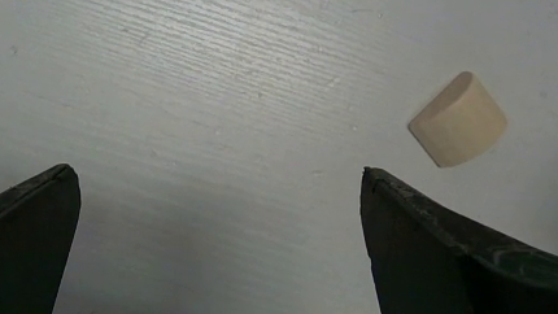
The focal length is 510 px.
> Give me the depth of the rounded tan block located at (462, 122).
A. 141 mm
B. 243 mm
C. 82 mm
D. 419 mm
B.
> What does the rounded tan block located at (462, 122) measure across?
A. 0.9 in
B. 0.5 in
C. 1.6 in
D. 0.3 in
C.
